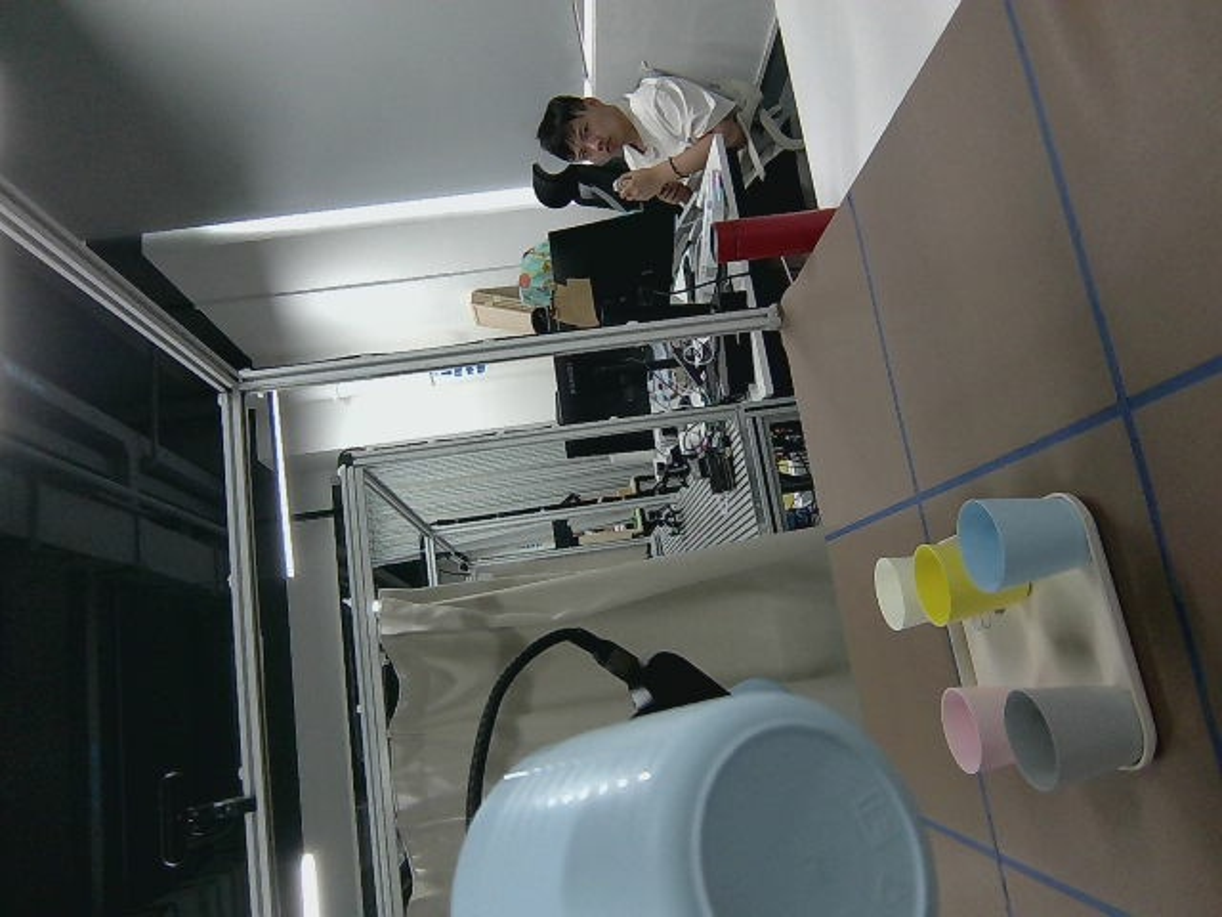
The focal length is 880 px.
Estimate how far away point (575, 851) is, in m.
0.280
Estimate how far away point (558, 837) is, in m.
0.290
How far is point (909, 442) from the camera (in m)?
1.039
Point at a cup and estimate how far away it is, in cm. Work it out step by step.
Location: (1072, 734)
Opposite edges: (1011, 746), (1135, 708)
Size in pixels = sqrt((1135 - 1011)^2 + (746 - 708)^2) = 130 px
True size: about 9.7 cm
Depth = focal length * true size / size in pixels = 880 * 9.7 / 130 = 65.7 cm
